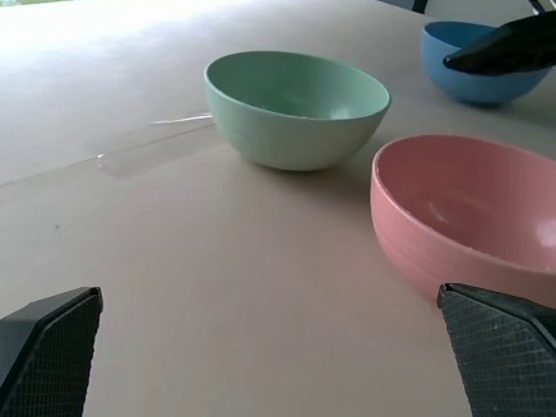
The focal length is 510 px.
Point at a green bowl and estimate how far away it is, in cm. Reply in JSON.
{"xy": [272, 128], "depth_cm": 32.7}
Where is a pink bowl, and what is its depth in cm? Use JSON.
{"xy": [478, 212], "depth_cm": 31.4}
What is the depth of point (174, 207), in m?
0.324
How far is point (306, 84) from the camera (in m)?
0.405
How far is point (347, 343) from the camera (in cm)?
24.4
